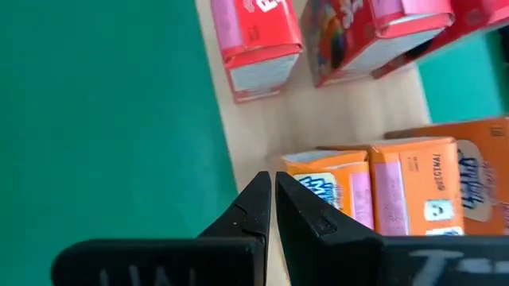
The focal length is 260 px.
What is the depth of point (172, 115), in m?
0.294
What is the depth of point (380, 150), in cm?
13.5
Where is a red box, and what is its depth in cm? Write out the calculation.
Pixel: (257, 24)
Edges: (221, 52), (299, 34)
Size in pixels = sqrt((299 - 221)**2 + (52 - 34)**2) = 80 px
Actual size ~ 4.0 cm
Distance = focal length * actual size / size in pixels = 260 * 4.0 / 80 = 13.0 cm
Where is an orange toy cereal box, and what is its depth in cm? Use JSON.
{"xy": [481, 136], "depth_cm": 14.2}
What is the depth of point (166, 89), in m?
0.295
